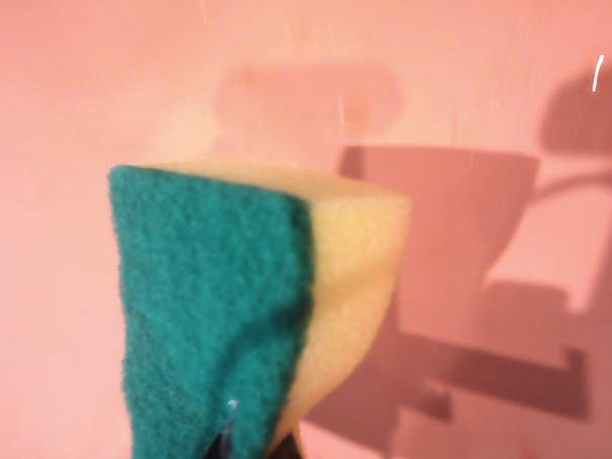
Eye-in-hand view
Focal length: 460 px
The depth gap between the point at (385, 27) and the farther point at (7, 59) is 0.174 m.
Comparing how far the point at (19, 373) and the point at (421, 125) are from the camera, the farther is the point at (19, 373).
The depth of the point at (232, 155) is 0.240 m.
